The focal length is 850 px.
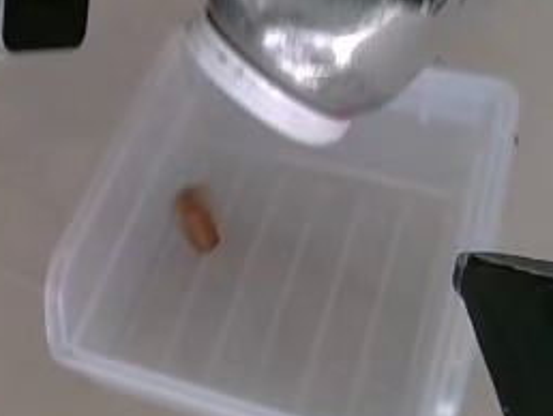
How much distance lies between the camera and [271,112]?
0.185 metres

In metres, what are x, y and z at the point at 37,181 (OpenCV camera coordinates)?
(-0.081, -0.009, 0.281)

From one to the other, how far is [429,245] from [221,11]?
11.7 cm

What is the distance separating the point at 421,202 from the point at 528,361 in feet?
0.608

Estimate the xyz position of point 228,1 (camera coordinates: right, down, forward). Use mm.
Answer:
(-10, -44, 179)

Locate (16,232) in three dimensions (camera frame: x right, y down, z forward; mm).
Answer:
(-85, 8, 269)

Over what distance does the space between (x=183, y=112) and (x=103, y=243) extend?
0.056 meters

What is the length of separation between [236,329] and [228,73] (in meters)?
0.094

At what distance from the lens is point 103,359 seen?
22.6 centimetres

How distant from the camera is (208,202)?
27.2 cm

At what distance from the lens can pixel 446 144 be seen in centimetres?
26.3

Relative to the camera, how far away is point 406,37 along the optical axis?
0.571ft

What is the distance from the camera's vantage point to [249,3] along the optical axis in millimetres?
177

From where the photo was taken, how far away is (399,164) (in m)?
0.275

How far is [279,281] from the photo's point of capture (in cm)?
26.2

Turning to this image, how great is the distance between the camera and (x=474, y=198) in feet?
0.819

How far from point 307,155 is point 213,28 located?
0.104 meters
